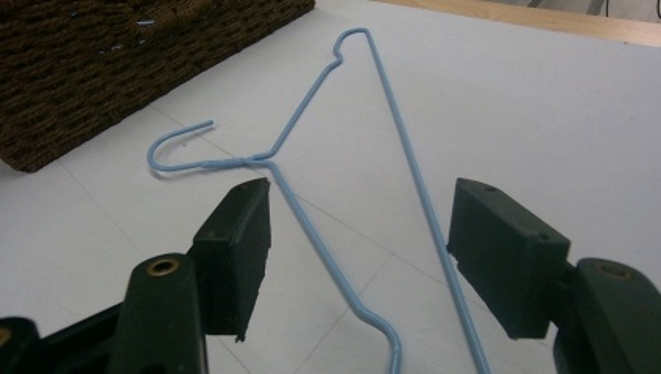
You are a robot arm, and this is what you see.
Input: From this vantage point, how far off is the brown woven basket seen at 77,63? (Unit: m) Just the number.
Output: 0.276
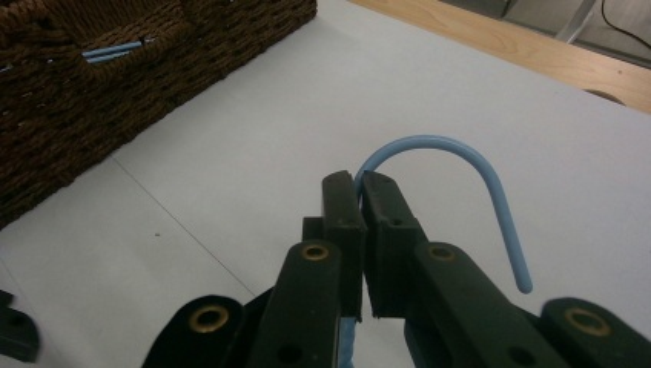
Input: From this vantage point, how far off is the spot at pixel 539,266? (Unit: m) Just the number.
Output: 0.200
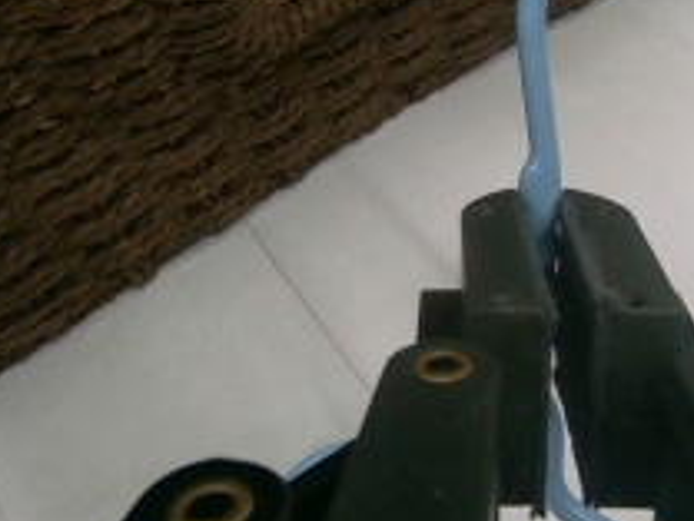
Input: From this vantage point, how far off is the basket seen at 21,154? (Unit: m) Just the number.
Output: 0.176
